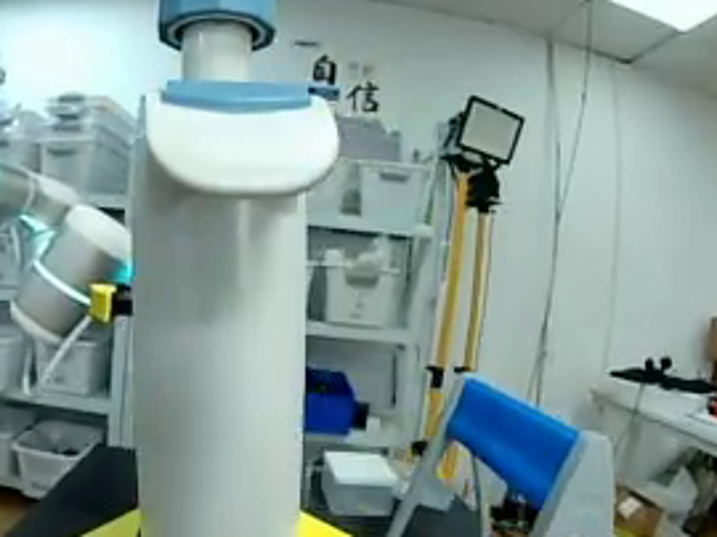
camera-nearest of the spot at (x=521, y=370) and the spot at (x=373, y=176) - The spot at (x=373, y=176)
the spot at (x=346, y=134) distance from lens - 2.73 m
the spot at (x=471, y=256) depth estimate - 2.77 m
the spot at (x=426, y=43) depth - 2.83 m
